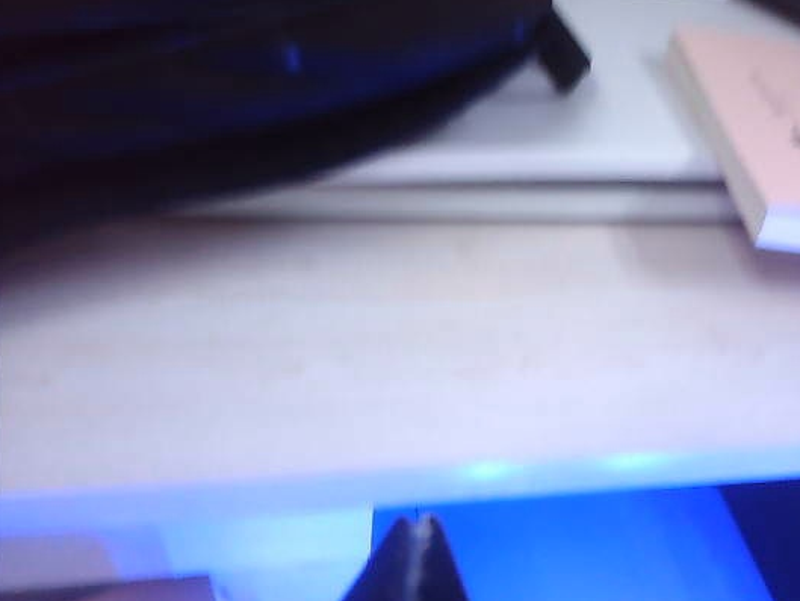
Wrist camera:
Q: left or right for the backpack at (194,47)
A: Should be left.
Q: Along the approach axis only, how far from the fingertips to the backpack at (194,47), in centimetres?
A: Roughly 19.3cm ahead of the tips.
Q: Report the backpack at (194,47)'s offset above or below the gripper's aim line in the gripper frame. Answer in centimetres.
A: It's 2.5cm up.
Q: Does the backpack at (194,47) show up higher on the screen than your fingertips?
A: Yes.
